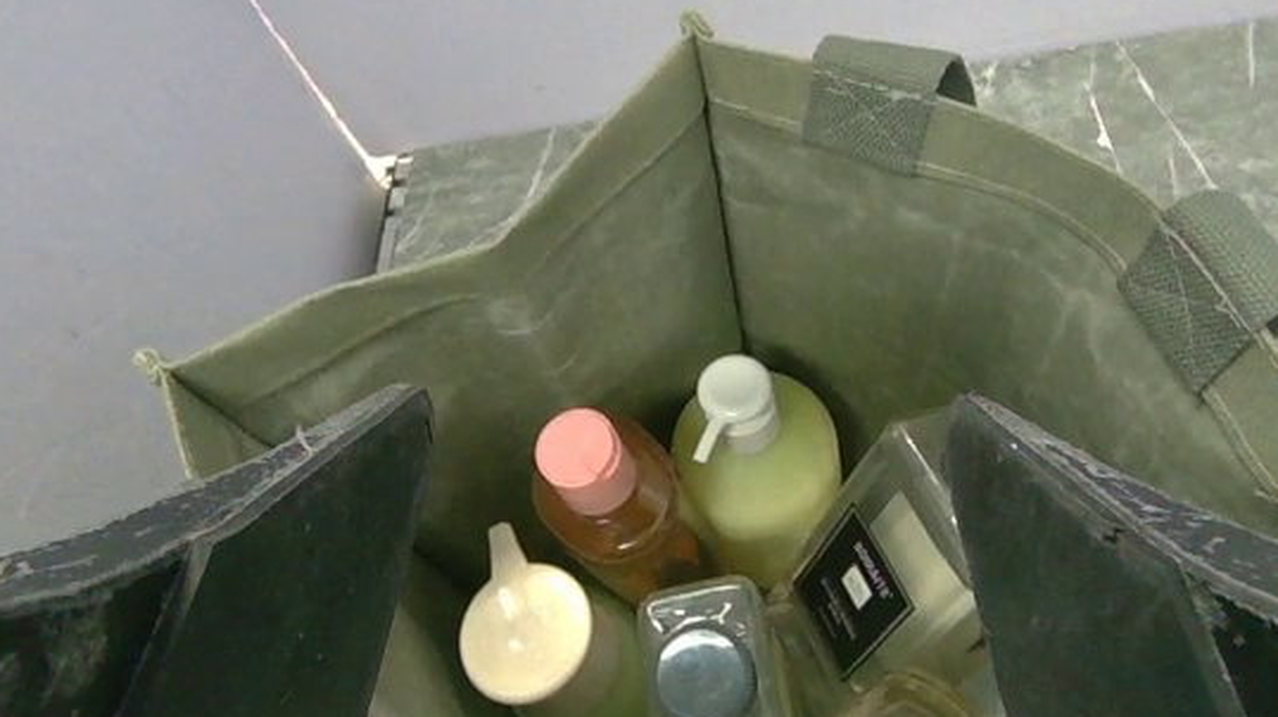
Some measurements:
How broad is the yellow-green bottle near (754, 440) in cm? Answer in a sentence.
The breadth of the yellow-green bottle near (754, 440) is about 7.6cm.
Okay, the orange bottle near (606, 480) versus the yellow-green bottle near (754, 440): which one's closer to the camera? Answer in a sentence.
Looking at the orange bottle near (606, 480) and the yellow-green bottle near (754, 440), what sits nearer the lens is the orange bottle.
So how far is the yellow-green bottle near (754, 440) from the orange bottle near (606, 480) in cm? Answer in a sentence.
The straight-line distance between the yellow-green bottle near (754, 440) and the orange bottle near (606, 480) is 7.8cm.
